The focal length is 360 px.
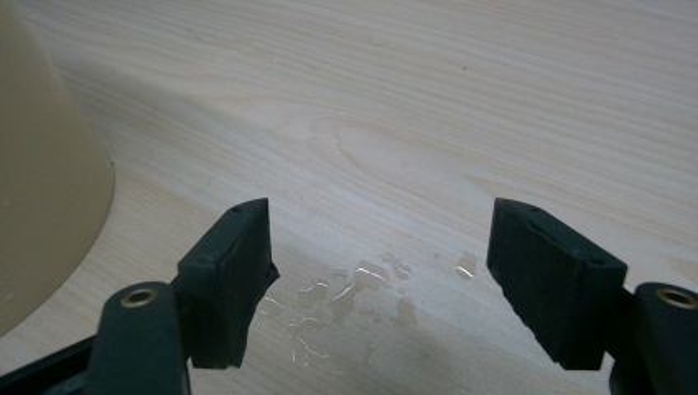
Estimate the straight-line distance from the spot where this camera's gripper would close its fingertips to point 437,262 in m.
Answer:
0.043

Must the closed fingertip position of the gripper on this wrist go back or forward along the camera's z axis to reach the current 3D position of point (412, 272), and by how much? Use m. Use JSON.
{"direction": "forward", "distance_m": 0.026}

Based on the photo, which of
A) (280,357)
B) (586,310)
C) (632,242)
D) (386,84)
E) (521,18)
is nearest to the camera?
(586,310)

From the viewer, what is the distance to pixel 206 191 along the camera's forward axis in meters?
0.159

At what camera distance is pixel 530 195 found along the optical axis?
16.1 centimetres

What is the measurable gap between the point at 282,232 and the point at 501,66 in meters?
0.170

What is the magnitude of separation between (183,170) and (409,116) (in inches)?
4.57

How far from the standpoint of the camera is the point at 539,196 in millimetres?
161

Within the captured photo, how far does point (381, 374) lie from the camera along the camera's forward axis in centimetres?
11.7

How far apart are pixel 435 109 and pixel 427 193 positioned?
5.9 cm

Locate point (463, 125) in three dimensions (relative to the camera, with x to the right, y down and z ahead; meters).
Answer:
(0.060, -0.037, 0.187)

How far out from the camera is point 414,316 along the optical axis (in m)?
0.128

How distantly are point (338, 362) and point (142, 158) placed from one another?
0.428ft

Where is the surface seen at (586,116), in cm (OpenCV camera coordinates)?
(13.0, -4.4, 19.4)

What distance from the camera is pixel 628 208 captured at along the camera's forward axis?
15.8cm

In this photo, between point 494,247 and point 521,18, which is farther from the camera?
point 521,18

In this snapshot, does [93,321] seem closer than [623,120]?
Yes

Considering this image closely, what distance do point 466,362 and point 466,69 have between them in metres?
0.168

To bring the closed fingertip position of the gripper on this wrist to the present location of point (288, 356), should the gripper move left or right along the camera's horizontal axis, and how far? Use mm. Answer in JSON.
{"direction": "left", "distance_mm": 29}

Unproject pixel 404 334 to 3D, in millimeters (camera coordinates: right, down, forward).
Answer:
(19, 48, 124)

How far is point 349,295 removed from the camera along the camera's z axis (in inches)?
5.21

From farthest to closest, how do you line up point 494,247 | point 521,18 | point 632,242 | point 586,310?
point 521,18 > point 632,242 > point 494,247 > point 586,310

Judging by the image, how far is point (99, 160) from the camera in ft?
0.495

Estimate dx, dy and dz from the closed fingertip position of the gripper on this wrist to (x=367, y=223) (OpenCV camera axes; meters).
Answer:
(-0.001, 0.004, 0.039)

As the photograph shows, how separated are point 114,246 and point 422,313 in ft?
0.405

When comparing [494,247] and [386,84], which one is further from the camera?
[386,84]

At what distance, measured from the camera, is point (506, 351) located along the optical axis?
0.399 ft
